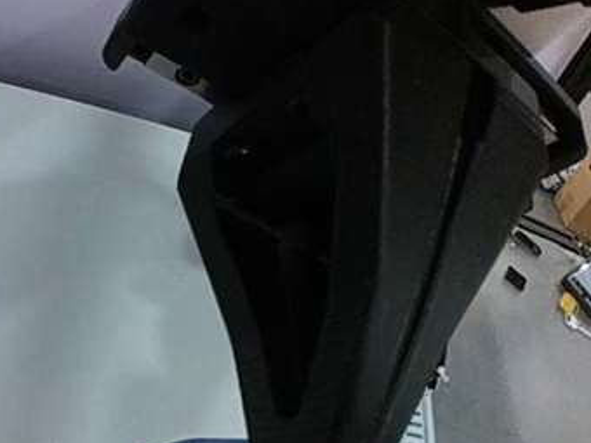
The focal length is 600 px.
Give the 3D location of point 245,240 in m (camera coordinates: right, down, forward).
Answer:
(-0.010, 0.004, 0.118)

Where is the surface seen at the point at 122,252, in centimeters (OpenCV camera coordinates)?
(-14.5, 2.5, 48.7)

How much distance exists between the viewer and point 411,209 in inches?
3.46

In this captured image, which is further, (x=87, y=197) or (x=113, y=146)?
(x=113, y=146)

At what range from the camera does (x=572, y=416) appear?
1.910 ft

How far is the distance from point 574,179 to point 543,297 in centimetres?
249.2

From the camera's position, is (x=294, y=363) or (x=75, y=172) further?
(x=75, y=172)

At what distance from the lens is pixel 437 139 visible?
9.2cm

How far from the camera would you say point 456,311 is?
0.092 meters

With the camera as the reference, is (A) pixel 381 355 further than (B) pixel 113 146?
No

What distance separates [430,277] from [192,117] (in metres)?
0.640

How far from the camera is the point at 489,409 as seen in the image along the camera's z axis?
535 millimetres

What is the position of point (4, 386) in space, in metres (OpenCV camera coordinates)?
(-0.194, 0.109, 0.354)

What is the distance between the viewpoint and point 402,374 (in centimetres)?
8.6

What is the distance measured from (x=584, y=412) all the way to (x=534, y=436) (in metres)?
0.109

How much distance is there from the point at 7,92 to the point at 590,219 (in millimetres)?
2850

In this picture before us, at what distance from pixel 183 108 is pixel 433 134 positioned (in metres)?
0.628

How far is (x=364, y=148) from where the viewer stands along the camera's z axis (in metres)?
0.089

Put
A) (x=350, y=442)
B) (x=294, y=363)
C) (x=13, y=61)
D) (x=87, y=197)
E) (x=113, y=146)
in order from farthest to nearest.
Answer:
(x=13, y=61) > (x=113, y=146) > (x=87, y=197) > (x=294, y=363) > (x=350, y=442)

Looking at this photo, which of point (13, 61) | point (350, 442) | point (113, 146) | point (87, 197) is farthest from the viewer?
point (13, 61)

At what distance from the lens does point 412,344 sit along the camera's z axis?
8.7 cm

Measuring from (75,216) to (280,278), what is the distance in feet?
1.388

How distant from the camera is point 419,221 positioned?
0.089 meters
